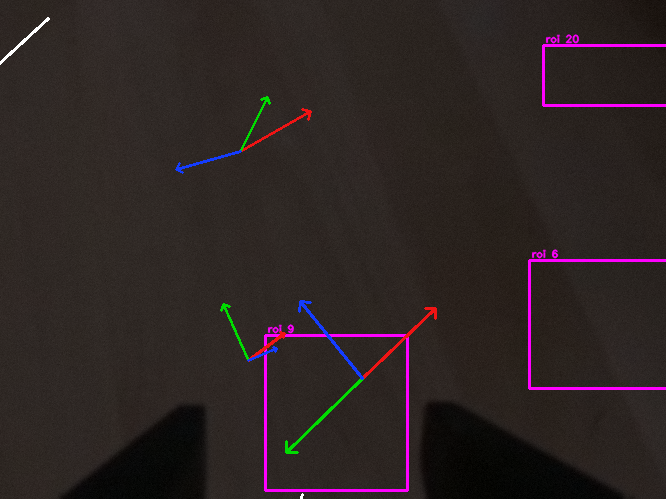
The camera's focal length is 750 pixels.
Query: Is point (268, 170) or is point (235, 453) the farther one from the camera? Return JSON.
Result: {"answer": "point (268, 170)"}
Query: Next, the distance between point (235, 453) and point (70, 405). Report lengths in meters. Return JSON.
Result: {"answer_m": 0.046}
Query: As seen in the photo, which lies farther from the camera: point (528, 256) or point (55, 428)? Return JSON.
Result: {"answer": "point (528, 256)"}
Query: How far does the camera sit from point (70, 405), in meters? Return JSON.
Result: {"answer_m": 0.192}
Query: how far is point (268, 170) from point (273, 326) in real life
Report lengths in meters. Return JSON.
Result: {"answer_m": 0.057}
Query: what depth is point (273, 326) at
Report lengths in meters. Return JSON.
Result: {"answer_m": 0.216}
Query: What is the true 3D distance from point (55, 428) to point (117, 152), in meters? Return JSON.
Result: {"answer_m": 0.096}
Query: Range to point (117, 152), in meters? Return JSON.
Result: {"answer_m": 0.242}
